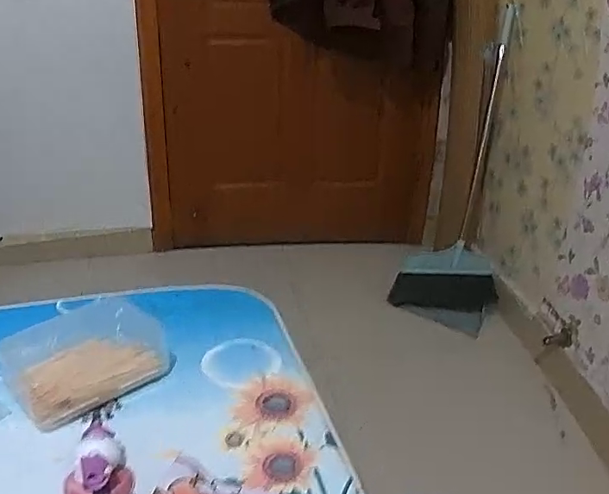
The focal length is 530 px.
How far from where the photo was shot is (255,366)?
12.69 inches

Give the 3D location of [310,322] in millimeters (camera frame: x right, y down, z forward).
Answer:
(15, 196, 1371)

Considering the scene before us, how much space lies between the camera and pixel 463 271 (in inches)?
55.22

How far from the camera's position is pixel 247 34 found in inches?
56.36

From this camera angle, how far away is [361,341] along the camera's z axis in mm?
1320

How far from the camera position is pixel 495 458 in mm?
1002

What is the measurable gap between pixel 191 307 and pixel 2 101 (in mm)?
1323

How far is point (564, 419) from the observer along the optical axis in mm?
1122

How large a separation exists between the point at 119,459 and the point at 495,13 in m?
1.541

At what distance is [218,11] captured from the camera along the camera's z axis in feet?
4.547

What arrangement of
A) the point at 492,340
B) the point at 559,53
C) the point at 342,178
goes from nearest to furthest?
1. the point at 559,53
2. the point at 492,340
3. the point at 342,178

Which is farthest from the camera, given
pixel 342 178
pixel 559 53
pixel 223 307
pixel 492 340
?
pixel 342 178

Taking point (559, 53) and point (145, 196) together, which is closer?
point (559, 53)

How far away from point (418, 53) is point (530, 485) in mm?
1129

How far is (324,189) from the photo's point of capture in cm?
169.6

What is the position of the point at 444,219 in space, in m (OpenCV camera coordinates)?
(0.462, -0.103, 1.700)

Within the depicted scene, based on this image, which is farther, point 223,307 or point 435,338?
point 435,338

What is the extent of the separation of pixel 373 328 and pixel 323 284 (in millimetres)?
240

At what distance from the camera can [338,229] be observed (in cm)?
176.7

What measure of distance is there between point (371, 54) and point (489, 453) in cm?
104.6

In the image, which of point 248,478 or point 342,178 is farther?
point 342,178

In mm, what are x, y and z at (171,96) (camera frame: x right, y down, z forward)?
(-361, -447, 1459)

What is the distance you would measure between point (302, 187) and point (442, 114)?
52.5 centimetres
